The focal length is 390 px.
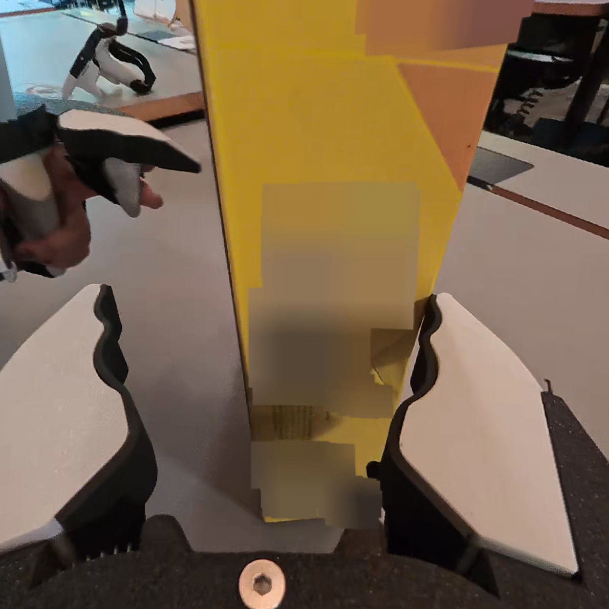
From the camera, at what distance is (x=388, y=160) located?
0.089 metres

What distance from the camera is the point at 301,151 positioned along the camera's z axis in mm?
85

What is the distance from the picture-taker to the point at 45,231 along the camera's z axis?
0.238 meters

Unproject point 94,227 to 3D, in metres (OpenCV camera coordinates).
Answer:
(-0.269, -0.099, 0.478)

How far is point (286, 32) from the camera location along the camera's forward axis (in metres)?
0.072

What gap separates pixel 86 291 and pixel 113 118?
16.2 centimetres

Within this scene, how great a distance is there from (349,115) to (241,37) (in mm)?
25

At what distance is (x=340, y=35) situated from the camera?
74 millimetres

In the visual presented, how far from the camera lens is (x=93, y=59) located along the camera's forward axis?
708 mm

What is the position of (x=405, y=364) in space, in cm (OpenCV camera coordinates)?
(3.3, 2.0, 13.5)

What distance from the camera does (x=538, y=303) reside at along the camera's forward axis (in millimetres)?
373

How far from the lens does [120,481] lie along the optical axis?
0.209ft

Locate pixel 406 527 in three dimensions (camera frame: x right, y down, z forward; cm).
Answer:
(1.8, 4.0, 7.2)

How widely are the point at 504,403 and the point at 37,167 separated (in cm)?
26.7

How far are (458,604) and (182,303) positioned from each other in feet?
1.148

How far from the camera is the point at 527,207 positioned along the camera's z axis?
502mm
